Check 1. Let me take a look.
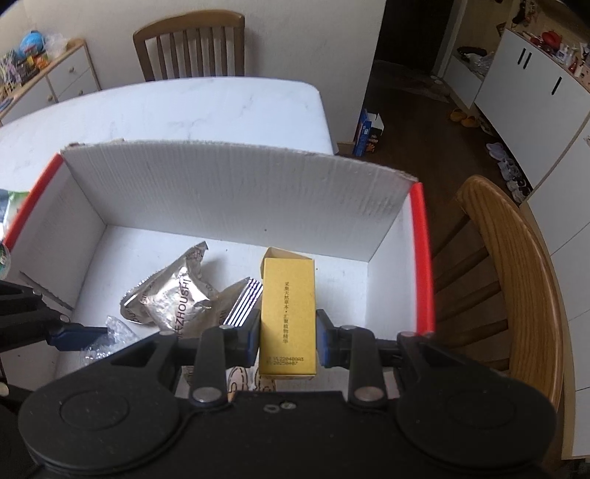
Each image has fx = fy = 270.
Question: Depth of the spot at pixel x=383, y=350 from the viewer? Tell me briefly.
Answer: The camera is 3.4 inches from the spot at pixel x=383, y=350.

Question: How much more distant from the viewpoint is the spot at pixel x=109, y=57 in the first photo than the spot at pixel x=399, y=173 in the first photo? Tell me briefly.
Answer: by 26.1 inches

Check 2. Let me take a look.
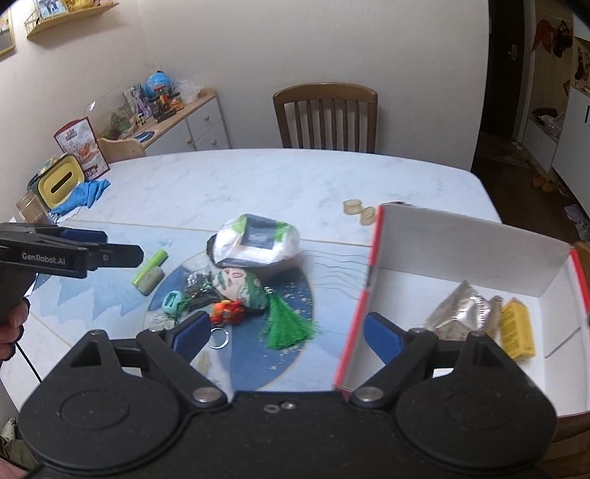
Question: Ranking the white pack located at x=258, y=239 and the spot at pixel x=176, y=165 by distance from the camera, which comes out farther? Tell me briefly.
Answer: I think the spot at pixel x=176, y=165.

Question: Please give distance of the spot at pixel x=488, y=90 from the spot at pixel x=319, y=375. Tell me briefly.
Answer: Straight line: 119.5 inches.

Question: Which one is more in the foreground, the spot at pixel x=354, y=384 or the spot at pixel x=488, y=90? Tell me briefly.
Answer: The spot at pixel x=354, y=384 is in front.

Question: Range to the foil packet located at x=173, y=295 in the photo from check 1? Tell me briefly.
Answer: The depth is 7.0 inches.

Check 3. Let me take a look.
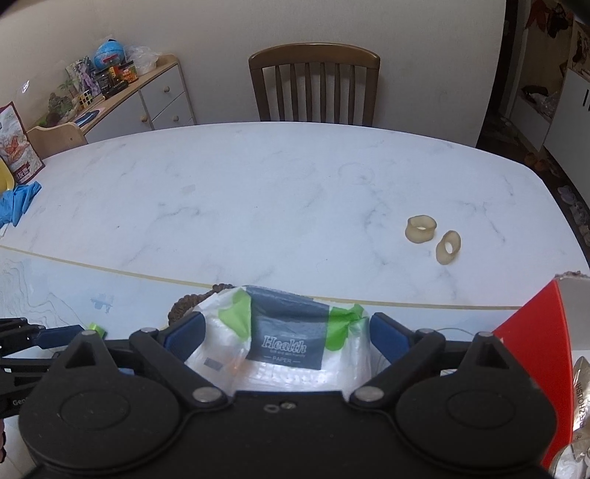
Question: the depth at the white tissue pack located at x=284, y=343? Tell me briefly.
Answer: Roughly 5.7 inches from the viewpoint.

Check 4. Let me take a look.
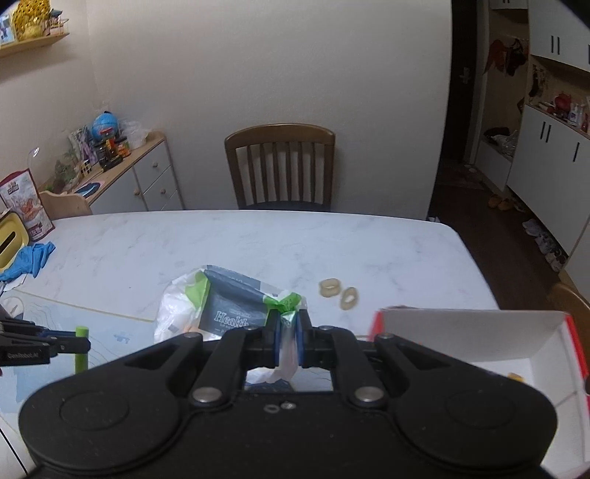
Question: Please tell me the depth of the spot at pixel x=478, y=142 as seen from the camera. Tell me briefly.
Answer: About 89.4 inches.

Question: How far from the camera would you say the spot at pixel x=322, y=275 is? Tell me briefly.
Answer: Maybe 17.7 inches.

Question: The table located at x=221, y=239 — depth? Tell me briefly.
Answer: Its depth is about 21.1 inches.

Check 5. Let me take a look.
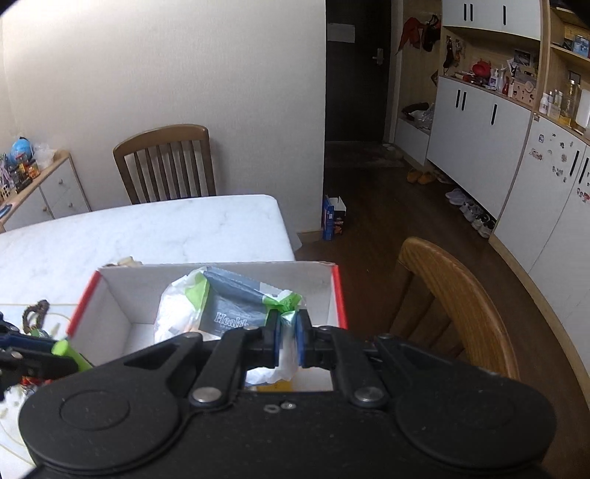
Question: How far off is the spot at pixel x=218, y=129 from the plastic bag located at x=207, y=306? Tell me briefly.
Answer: 45.9 inches

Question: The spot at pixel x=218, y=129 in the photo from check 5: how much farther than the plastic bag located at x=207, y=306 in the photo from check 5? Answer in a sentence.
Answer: The spot at pixel x=218, y=129 in the photo from check 5 sits 38.2 inches further back.

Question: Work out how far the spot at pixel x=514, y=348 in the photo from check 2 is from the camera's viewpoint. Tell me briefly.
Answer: Close to 9.0 inches.

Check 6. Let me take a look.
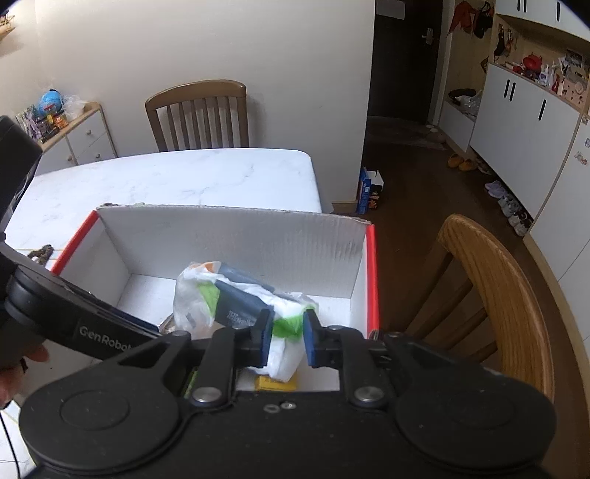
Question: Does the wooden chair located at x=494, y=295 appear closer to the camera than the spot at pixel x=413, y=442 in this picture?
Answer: nope

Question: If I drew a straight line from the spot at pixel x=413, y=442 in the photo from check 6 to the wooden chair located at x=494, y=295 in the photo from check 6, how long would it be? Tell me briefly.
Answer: Somewhere around 14.2 inches.

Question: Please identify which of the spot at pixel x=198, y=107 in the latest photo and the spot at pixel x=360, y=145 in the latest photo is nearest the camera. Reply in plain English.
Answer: The spot at pixel x=198, y=107 in the latest photo, I think.

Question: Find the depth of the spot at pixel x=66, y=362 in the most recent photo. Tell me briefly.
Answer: Looks like 7.5 inches.

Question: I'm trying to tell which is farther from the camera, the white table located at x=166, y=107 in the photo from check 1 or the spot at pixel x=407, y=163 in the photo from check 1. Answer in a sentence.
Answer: The more distant is the spot at pixel x=407, y=163 in the photo from check 1.

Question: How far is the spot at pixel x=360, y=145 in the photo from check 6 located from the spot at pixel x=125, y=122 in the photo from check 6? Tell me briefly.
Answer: The distance is about 47.0 inches.

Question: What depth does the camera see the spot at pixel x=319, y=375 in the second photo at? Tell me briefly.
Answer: Approximately 11.2 inches.

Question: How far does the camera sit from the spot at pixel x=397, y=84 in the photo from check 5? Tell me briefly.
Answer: It's about 90.9 inches away.

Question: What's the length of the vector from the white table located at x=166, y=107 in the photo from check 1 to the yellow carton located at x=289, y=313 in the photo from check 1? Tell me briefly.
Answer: It comes to 15.9 inches.

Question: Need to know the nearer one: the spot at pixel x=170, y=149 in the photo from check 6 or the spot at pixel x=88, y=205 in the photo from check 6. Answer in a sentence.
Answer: It looks like the spot at pixel x=88, y=205 in the photo from check 6 is nearer.

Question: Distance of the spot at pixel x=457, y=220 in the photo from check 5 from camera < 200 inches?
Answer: yep

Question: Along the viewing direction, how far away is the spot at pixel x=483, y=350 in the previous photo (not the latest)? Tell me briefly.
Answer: Roughly 11.5 inches.

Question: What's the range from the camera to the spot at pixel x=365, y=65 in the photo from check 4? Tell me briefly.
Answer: Around 35.1 inches.

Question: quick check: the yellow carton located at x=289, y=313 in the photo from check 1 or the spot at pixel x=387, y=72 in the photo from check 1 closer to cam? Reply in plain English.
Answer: Looks like the yellow carton located at x=289, y=313 in the photo from check 1.

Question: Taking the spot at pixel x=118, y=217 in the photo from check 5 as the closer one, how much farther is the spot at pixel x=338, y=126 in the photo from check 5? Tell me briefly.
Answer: Approximately 83.0 inches.

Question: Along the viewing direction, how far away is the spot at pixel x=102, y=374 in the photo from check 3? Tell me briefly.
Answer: 2.1 inches, roughly.

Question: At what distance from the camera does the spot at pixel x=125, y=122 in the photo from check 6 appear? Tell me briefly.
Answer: Around 43.1 inches.

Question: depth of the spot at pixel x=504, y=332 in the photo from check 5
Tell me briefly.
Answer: I'd say 10.6 inches.

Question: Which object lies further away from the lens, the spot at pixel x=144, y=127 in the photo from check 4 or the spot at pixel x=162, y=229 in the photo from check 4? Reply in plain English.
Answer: The spot at pixel x=144, y=127 in the photo from check 4, I'd say.

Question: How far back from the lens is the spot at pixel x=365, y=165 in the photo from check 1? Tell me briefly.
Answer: Approximately 6.1 inches.

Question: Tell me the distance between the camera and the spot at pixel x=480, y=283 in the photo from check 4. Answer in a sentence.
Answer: The spot at pixel x=480, y=283 in the photo from check 4 sits about 15.9 inches away.

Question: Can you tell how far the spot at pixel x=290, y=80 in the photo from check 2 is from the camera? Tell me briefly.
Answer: Looks like 43.0 inches.

